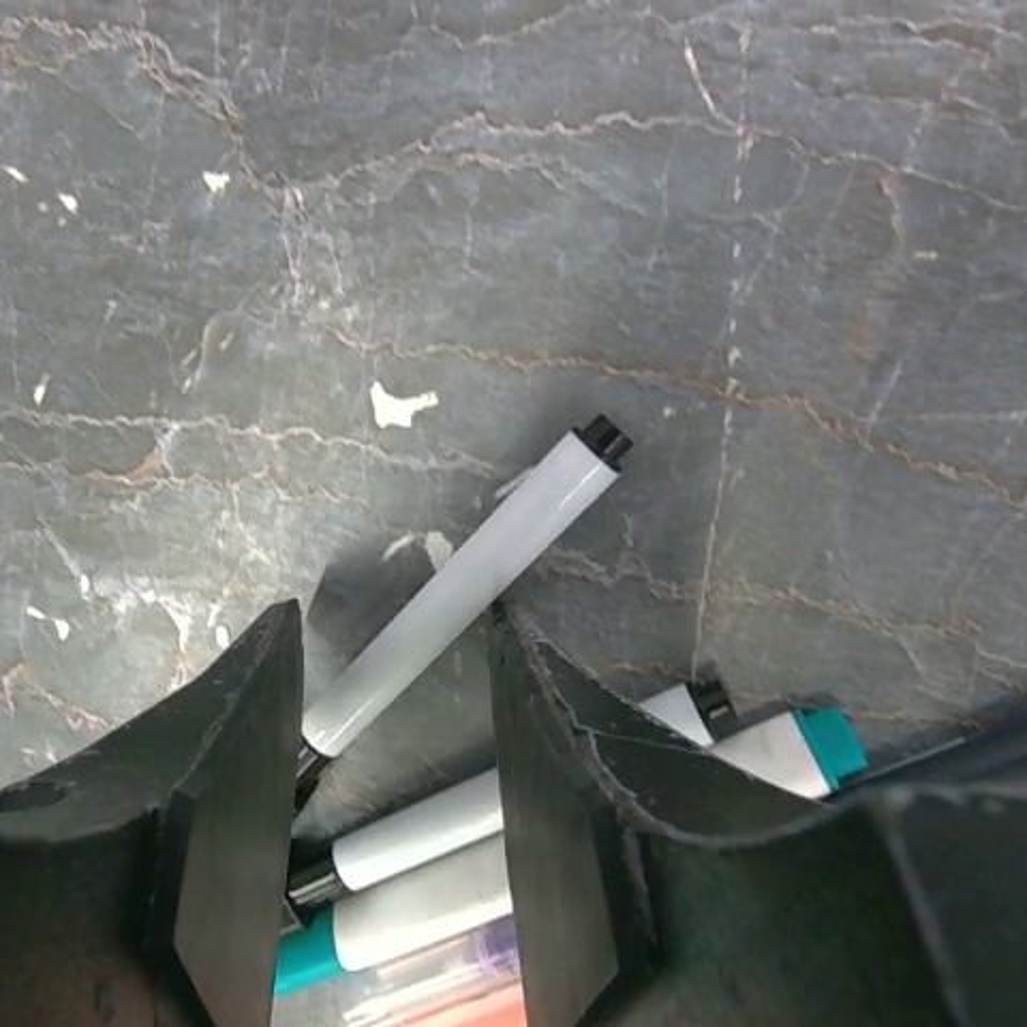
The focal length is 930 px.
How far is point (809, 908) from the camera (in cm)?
3.8
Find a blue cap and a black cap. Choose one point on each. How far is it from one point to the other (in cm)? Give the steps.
Blue cap: at (829, 737), depth ≈ 13.9 cm
Black cap: at (602, 437), depth ≈ 14.0 cm
Offset across the image ≈ 5.7 cm
Depth offset = 14.0 - 13.9 = 0.1 cm
Total distance = √(offset across the image² + depth offset²) = √(5.7² + 0.1²) = 5.7 cm
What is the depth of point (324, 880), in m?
0.162
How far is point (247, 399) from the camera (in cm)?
15.4
